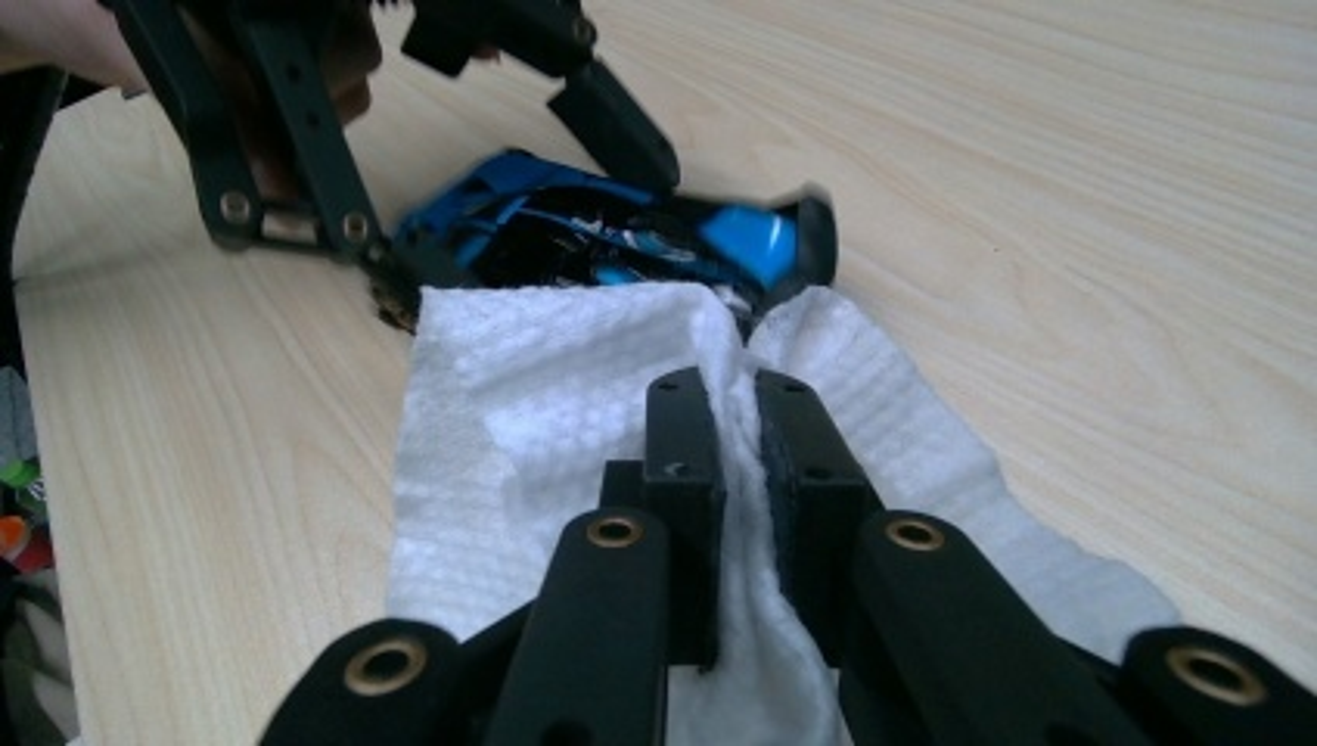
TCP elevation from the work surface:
0.052m
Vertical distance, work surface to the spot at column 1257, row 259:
0.000m
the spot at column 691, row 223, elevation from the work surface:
0.031m
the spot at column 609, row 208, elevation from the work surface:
0.032m
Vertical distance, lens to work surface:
0.144m
